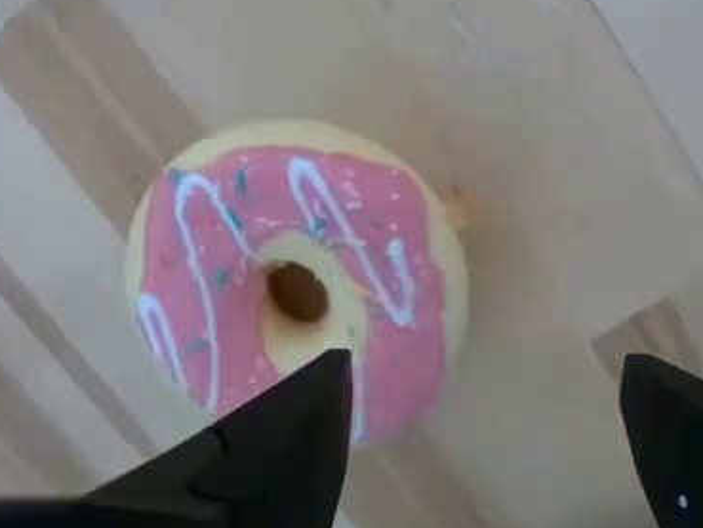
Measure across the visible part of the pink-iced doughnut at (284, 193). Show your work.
Real span ≈ 8.0 cm
Edge pixels: (128, 245), (465, 304)
Span in pixels = √((465 - 128)² + (304 - 245)²) = 342 px
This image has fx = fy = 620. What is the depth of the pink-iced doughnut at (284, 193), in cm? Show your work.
Depth = focal length × real span / span in pixels = 620 × 8.0 / 342 = 14.5 cm
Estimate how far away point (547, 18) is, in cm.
14.2
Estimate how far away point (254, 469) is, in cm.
6.5
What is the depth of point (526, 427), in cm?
17.3
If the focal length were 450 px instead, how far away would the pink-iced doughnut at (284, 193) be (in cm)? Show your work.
Depth = focal length × real span / span in pixels = 450 × 8.0 / 342 = 10.5 cm
